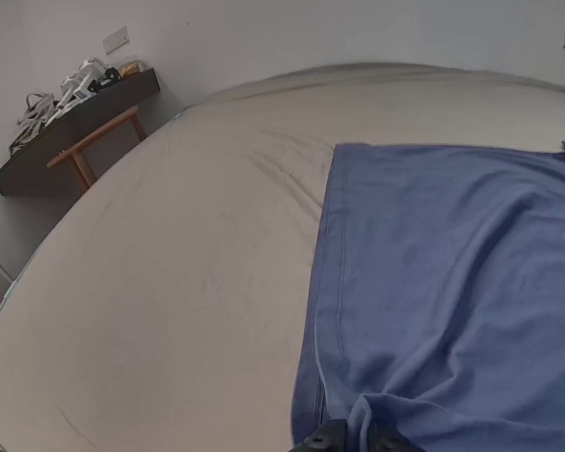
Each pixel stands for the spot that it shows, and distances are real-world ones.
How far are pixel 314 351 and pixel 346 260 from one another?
3.92 inches

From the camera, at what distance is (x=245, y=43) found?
1230 mm

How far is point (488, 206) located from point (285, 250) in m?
0.242

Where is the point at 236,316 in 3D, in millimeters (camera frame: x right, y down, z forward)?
(-44, 80, 261)

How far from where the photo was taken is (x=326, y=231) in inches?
12.55

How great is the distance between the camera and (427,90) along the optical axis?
74.2 cm

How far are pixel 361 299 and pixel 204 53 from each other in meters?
1.461

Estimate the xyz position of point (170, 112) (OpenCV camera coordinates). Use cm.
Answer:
(-62.1, -62.9, 151.5)

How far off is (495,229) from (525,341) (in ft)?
0.444

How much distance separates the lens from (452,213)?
11.66 inches

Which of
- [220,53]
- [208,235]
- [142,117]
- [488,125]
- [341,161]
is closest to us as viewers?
[208,235]

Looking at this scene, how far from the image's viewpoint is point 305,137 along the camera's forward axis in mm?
564

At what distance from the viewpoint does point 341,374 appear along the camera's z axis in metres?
0.184

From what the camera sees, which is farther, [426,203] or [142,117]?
[142,117]

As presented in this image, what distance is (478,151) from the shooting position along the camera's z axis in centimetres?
40.4

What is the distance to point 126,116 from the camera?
3.446ft

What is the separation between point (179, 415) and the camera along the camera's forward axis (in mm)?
198

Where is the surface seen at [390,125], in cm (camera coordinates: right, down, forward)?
(19.9, -20.7, 54.3)

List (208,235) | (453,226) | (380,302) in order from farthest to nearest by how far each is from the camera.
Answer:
1. (208,235)
2. (453,226)
3. (380,302)

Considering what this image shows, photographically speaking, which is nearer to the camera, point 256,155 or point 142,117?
point 256,155

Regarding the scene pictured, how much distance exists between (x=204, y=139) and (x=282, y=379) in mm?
664

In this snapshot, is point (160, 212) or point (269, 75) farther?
point (269, 75)

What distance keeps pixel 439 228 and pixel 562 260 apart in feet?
0.461
